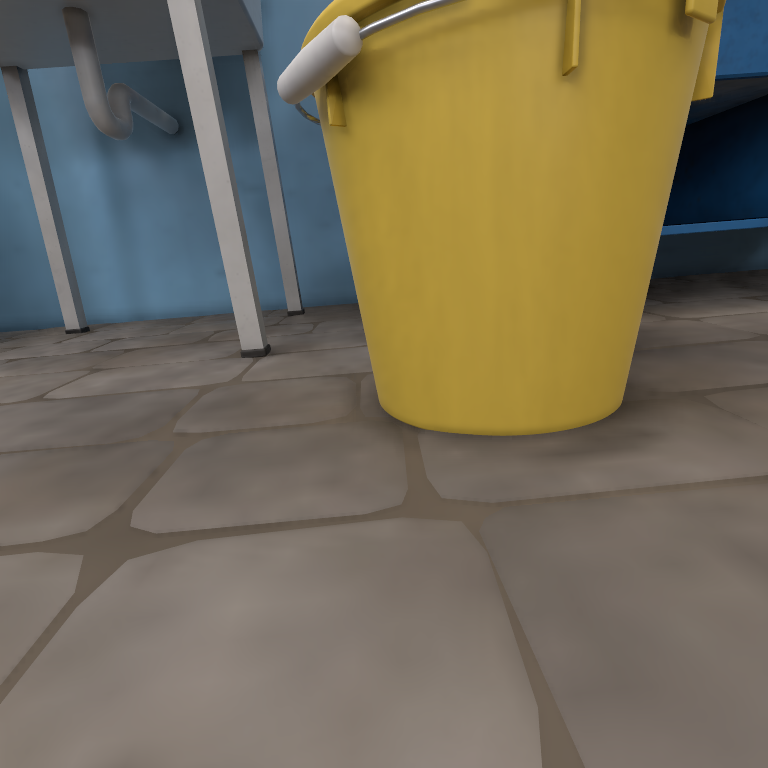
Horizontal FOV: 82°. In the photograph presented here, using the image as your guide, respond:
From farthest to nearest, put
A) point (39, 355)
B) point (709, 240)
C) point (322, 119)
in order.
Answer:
point (709, 240), point (39, 355), point (322, 119)

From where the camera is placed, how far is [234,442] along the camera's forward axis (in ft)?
1.073

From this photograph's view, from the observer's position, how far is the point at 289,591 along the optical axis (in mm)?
177

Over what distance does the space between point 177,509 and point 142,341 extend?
0.669 meters

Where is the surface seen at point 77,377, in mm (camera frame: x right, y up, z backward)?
(-405, 9, -582)

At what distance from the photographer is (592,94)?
0.733 ft

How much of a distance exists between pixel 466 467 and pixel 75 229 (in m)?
1.219

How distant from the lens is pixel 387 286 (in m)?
0.300

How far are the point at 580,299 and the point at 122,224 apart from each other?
1.162m

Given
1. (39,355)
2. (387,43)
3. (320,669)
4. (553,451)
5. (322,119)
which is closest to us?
(320,669)

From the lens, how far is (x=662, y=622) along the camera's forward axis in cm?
15.1

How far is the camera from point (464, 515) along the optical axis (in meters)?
0.224

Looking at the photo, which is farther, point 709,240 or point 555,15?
point 709,240

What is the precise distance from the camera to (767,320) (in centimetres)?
58.3

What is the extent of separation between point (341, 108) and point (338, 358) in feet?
1.065

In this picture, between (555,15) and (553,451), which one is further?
(553,451)

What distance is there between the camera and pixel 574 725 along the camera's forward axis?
12.4 centimetres

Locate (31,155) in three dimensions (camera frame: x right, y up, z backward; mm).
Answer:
(-712, 462, -891)

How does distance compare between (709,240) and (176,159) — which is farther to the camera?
(709,240)

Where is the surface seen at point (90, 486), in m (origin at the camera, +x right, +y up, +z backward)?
(-0.187, -0.065, -0.280)

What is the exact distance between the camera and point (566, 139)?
230mm

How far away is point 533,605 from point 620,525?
0.221ft

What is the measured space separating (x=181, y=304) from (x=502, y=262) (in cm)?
107.3
